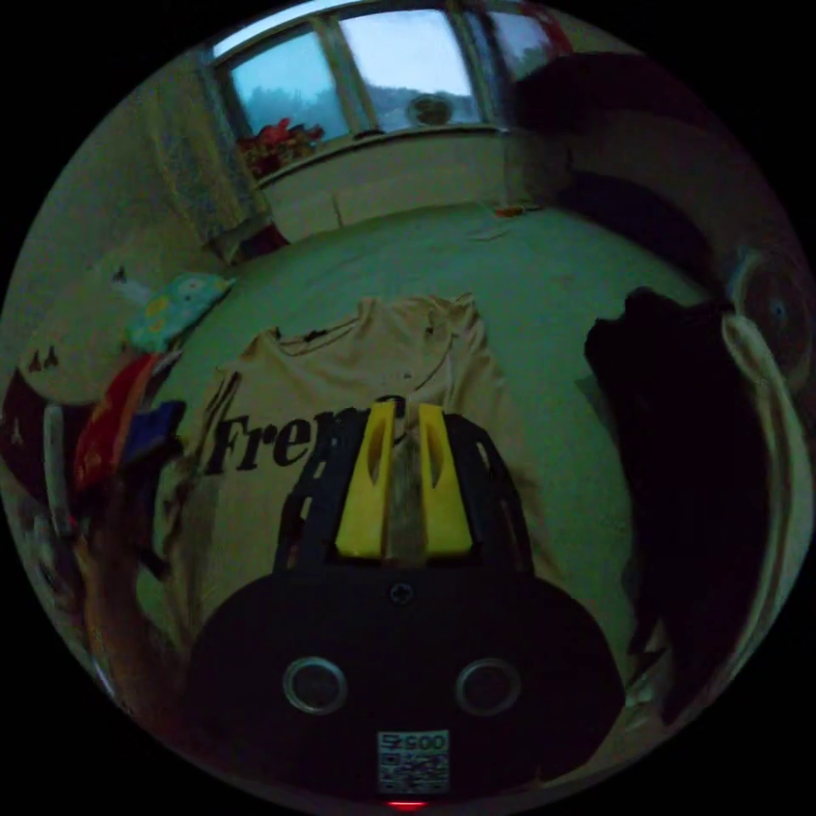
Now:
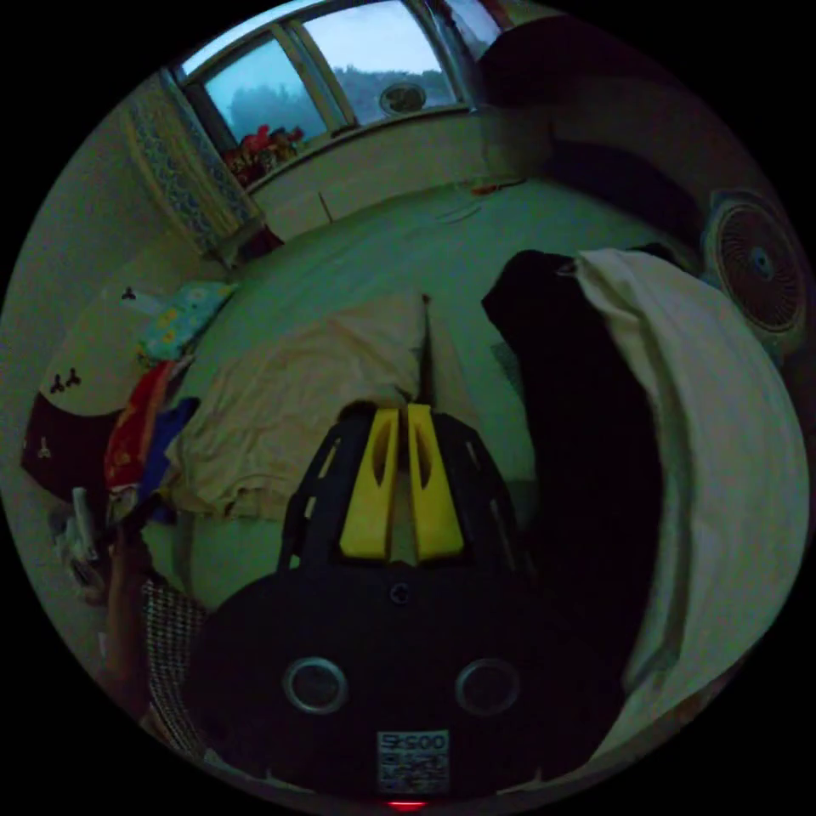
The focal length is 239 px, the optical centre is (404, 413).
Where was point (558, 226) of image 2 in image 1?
[594, 259]
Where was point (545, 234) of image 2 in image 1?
[584, 265]
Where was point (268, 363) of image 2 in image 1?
[279, 372]
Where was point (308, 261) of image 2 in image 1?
[320, 262]
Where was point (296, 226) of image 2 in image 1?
[304, 227]
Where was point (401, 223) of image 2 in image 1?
[426, 234]
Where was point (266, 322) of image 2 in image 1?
[273, 323]
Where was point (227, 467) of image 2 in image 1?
[222, 503]
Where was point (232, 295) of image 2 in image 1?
[229, 291]
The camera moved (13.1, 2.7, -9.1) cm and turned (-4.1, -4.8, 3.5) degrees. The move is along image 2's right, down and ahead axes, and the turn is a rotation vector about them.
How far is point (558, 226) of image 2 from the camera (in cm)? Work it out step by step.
Same point in image 1: (594, 259)
Lens distortion: too large to triangulate
Estimated depth: about 54.3 cm
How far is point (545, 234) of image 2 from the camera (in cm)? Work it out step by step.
Same point in image 1: (584, 265)
Lens distortion: too large to triangulate
Estimated depth: about 53.4 cm
